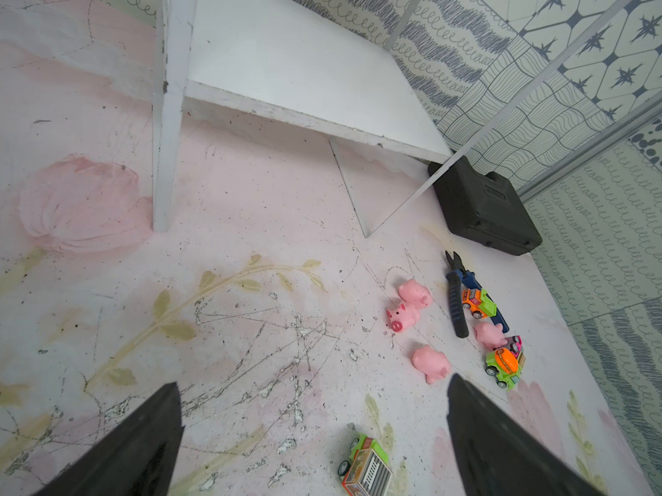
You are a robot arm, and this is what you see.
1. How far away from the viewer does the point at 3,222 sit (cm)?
21.1 centimetres
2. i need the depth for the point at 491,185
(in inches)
25.0 inches
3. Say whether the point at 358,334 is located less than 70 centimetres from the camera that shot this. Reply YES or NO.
YES
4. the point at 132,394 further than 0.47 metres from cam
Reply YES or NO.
NO
